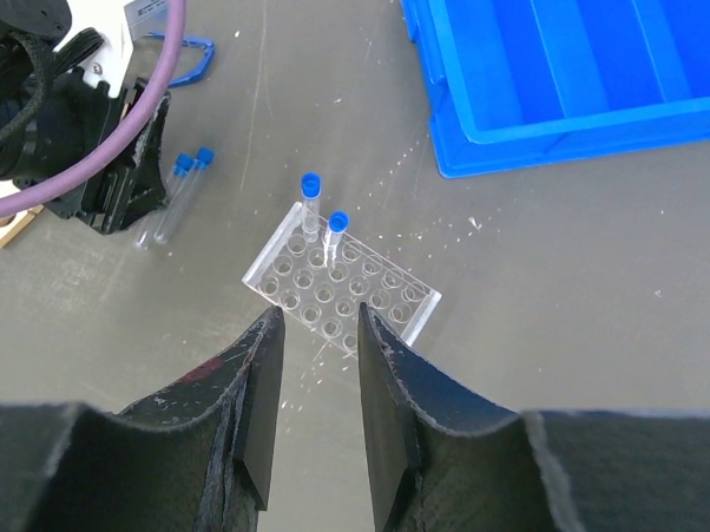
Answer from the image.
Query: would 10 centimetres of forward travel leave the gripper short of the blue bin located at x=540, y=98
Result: Yes.
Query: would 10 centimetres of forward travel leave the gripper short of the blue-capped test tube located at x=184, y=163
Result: Yes.
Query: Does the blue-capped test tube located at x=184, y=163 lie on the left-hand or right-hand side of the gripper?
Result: Left.
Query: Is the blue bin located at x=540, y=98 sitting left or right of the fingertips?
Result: Right.
